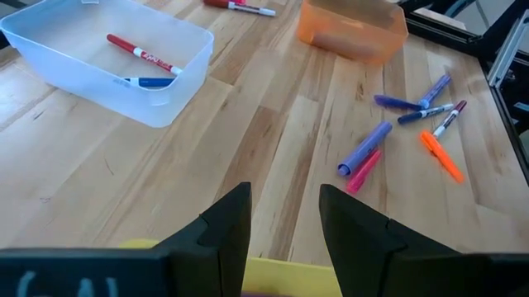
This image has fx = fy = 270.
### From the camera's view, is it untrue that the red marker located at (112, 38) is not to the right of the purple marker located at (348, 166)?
No.

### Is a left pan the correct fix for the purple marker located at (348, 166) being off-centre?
No.

